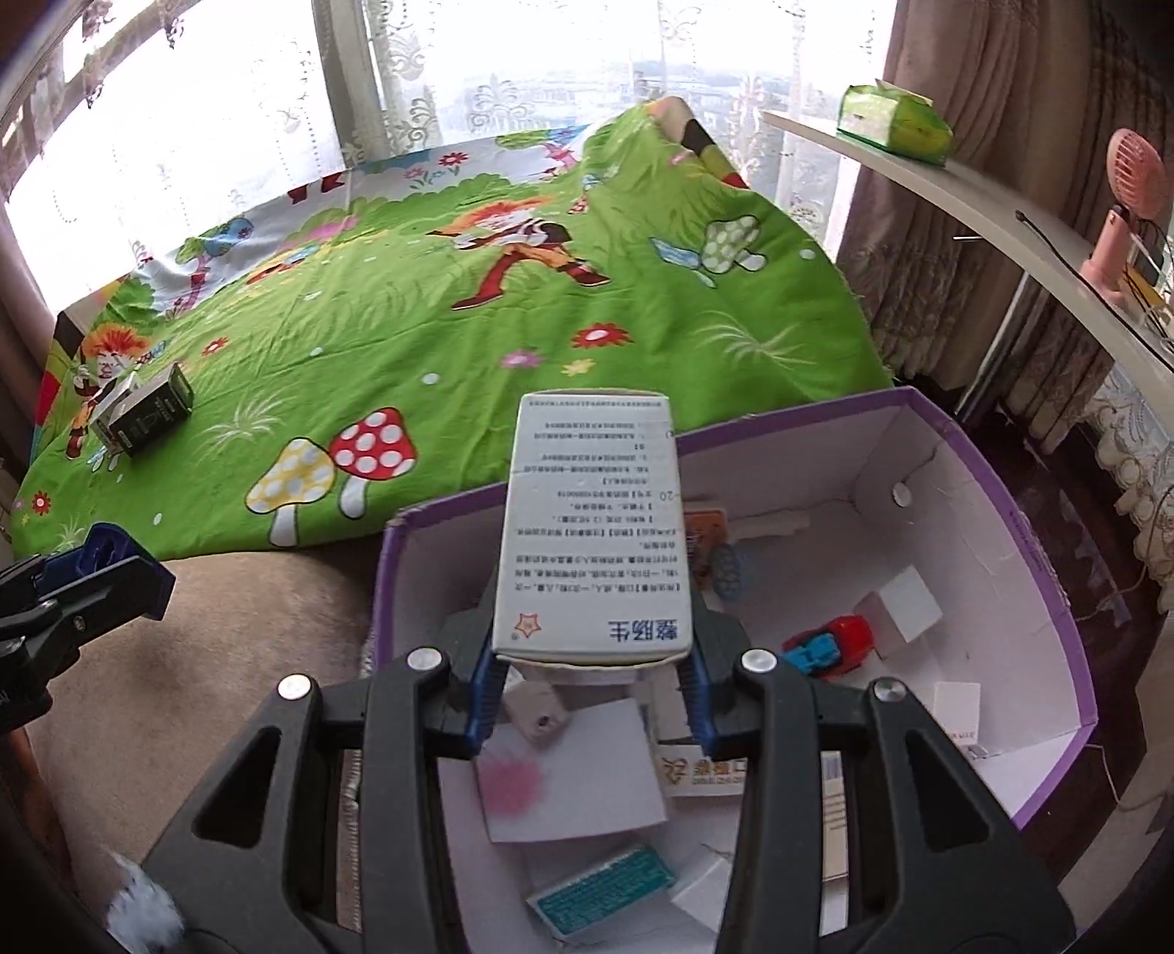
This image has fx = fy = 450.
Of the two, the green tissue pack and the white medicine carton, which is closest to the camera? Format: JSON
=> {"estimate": "white medicine carton"}
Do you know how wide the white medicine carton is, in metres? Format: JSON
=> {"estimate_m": 0.039}
